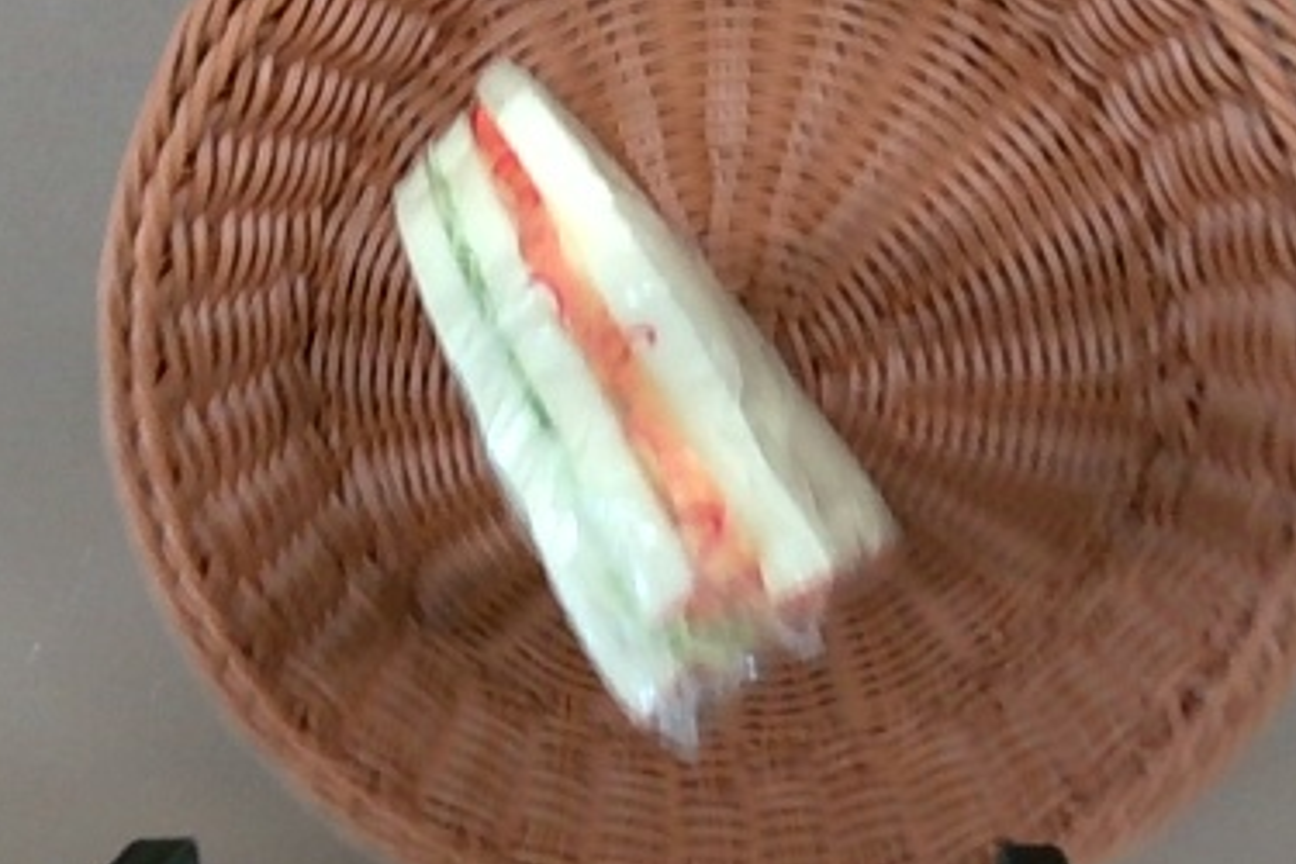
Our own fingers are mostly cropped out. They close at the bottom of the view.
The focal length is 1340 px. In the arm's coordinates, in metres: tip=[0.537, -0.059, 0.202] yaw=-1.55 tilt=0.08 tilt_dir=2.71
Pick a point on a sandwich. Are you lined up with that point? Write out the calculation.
Sandwich: at (630, 399)
Where the gripper would land: (652, 620)
Error right in the image ≈ -0.005 m
Error up in the image ≈ 0.034 m
Image right, in the arm's axes = (cos(yaw), sin(yaw)) = (cos(-1.55), sin(-1.55)) = (0.021, -1.000)
Image up, in the arm's axes = (-sin(yaw), cos(yaw)) = (1.000, 0.021)
Move = error right × image right + error up × image up = -0.005 × (0.021, -1.000) + 0.034 × (1.000, 0.021) = (0.034, 0.006) m
Target = tip + move = (0.537, -0.059) + (0.034, 0.006) = (0.571, -0.053) m
Distance to move = √(0.034² + 0.006²) = 0.035 m
Lined up (within 0.02 m)? 0.035 ≥ 0.02, so no
